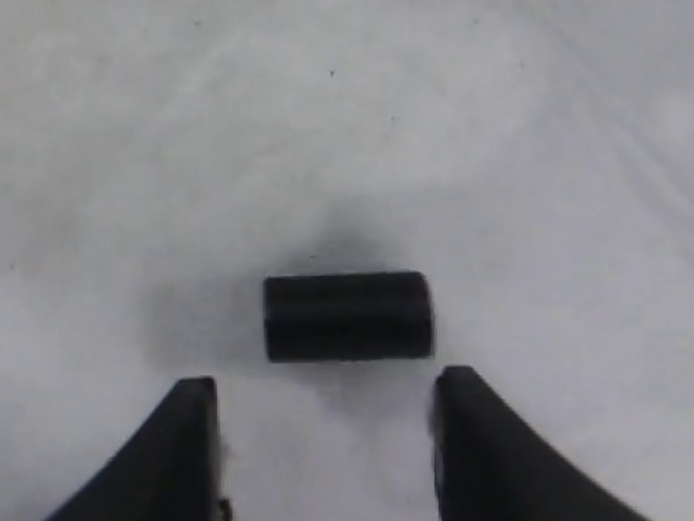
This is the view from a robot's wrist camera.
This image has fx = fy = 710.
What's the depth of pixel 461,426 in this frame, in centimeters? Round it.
The camera is 10 centimeters from pixel 461,426.

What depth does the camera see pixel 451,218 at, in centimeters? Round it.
Depth: 16 centimeters.

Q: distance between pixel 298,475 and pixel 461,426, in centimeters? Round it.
Close to 9 centimeters.

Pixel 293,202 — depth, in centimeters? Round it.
15 centimeters.

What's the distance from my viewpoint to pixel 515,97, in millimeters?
About 152 millimeters.

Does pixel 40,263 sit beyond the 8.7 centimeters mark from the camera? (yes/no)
yes

